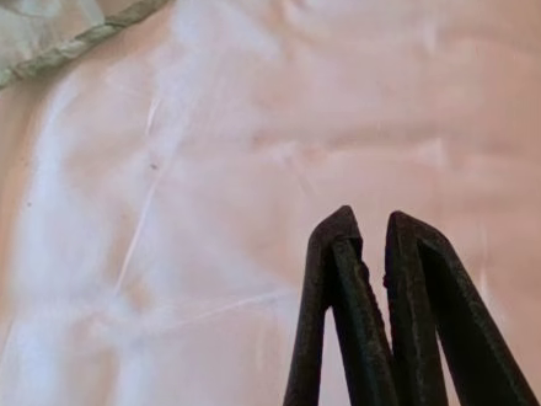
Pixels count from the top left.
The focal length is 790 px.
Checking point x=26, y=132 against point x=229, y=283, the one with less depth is point x=229, y=283.
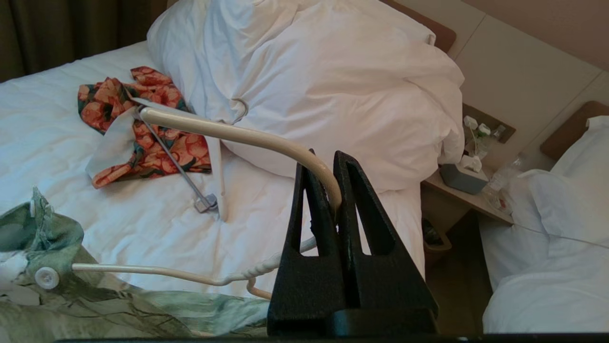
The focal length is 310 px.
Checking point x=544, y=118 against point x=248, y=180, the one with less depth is point x=248, y=180.
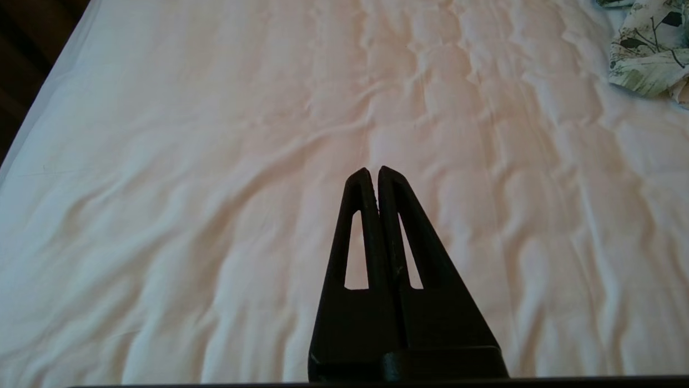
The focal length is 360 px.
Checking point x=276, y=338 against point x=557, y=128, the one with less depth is point x=276, y=338.
